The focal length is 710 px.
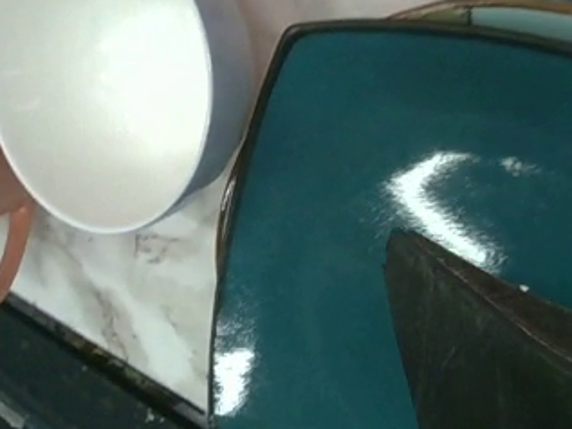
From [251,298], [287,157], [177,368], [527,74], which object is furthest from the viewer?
[177,368]

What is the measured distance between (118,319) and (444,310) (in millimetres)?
278

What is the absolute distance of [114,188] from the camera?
0.946 feet

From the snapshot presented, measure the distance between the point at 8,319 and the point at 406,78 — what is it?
0.996 ft

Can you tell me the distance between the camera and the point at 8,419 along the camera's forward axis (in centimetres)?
43.7

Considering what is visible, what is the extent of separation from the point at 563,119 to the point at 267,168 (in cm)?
9.7

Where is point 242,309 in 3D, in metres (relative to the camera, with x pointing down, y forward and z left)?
(0.036, 0.273, 0.017)

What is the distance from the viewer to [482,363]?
0.335 ft

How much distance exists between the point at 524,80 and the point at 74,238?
0.817 ft

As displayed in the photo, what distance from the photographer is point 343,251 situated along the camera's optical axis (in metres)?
0.249

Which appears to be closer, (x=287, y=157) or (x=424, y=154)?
(x=424, y=154)

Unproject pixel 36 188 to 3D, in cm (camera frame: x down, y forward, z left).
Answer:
(-1.0, 28.1, 10.2)

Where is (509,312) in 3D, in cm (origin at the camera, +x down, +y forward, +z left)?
(1.3, 10.0, -3.0)

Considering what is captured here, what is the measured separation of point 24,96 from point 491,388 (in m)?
0.246

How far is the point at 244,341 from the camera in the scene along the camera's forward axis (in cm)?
27.5

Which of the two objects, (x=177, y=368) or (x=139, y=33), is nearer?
(x=139, y=33)

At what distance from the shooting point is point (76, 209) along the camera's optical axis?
0.907 feet

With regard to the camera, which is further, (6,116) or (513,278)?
(6,116)

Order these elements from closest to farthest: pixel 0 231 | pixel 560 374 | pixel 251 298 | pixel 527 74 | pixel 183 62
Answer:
1. pixel 560 374
2. pixel 527 74
3. pixel 251 298
4. pixel 183 62
5. pixel 0 231

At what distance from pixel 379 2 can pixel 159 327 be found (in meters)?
0.190

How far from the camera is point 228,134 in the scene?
0.242 m

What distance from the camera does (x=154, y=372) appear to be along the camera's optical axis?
0.363 metres

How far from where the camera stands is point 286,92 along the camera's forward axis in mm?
238
